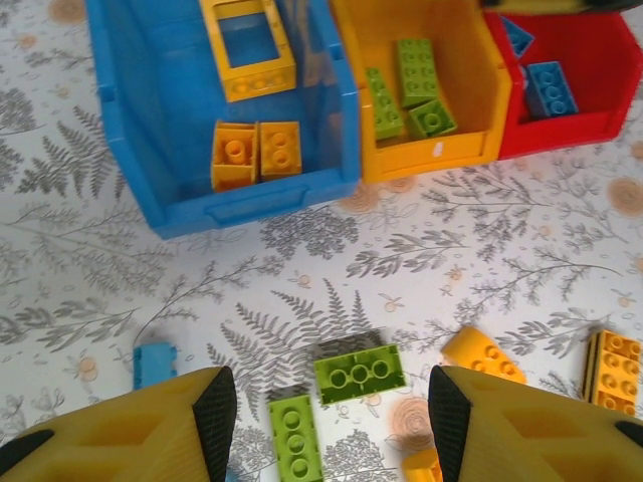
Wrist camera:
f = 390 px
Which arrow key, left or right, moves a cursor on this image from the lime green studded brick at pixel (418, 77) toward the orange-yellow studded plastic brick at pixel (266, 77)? Left.
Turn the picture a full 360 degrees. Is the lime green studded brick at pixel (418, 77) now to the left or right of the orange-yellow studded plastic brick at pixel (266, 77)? Right.
